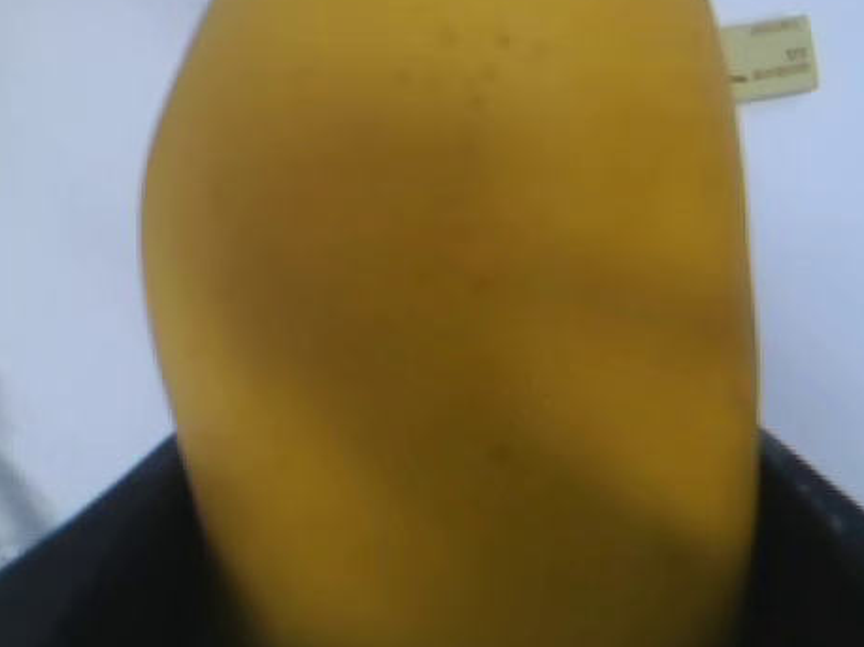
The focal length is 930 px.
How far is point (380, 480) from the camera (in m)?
0.079
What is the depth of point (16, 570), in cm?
8.3
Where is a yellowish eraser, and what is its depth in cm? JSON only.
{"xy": [770, 55], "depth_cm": 25.5}
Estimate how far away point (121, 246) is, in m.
0.257
